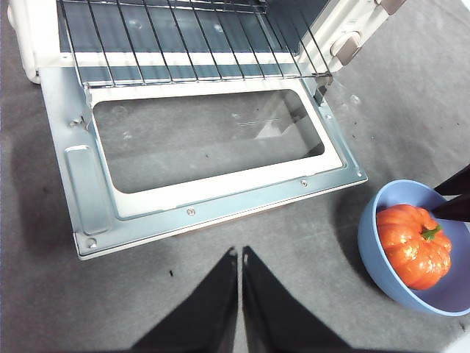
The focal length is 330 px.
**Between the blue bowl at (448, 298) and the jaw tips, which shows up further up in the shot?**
the jaw tips

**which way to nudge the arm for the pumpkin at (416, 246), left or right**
right

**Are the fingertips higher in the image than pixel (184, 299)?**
yes

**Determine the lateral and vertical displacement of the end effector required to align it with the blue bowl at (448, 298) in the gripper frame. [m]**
right by 0.20 m, down by 0.15 m

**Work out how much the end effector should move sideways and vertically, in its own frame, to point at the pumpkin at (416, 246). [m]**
right by 0.16 m, down by 0.10 m

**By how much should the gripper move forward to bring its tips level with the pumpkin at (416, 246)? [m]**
0.17 m

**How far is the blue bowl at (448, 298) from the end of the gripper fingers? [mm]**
299 mm

